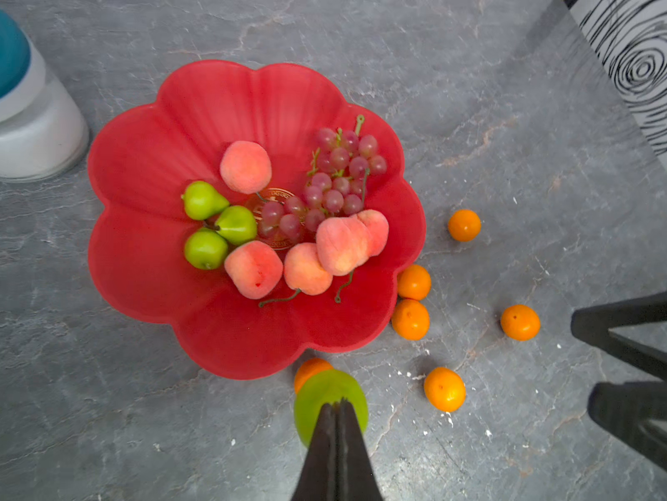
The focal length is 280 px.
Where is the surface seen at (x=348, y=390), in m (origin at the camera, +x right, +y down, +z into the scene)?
(0.006, 0.055, 0.117)

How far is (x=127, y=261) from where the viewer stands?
19.1 cm

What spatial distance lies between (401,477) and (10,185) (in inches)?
14.98

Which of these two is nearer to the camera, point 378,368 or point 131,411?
point 131,411

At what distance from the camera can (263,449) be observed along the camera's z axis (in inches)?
8.17

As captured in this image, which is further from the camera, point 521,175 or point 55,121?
point 521,175

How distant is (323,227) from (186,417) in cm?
16.3

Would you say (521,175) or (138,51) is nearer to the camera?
(138,51)

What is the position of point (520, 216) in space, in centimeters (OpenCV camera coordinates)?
(23.2, -3.8, 34.3)

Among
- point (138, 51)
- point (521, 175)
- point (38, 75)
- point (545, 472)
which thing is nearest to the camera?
point (38, 75)

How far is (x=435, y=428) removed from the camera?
240mm

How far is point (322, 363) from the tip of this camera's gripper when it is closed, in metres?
0.126

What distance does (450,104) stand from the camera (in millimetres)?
378

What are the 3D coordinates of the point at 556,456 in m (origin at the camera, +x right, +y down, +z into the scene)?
(0.210, 0.181, 0.257)

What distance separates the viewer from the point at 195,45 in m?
0.313

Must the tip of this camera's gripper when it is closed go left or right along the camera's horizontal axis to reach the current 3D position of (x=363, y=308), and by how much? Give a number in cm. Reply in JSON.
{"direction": "right", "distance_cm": 2.4}

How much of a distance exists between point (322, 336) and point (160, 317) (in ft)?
0.343

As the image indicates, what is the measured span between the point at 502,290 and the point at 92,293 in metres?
0.378

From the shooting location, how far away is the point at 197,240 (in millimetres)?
214

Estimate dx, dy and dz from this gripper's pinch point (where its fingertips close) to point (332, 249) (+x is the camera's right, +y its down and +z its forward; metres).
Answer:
(-0.001, -0.052, 0.103)

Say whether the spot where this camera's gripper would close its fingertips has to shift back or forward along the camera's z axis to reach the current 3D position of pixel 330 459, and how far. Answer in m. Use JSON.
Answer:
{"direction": "back", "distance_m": 0.026}

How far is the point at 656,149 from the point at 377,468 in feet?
2.304

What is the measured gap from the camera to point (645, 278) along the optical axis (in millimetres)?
361

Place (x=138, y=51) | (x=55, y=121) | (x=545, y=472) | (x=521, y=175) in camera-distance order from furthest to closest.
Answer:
(x=521, y=175), (x=138, y=51), (x=545, y=472), (x=55, y=121)

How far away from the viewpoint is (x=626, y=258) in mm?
363

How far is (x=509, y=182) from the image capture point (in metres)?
0.357

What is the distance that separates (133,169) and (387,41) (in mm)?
355
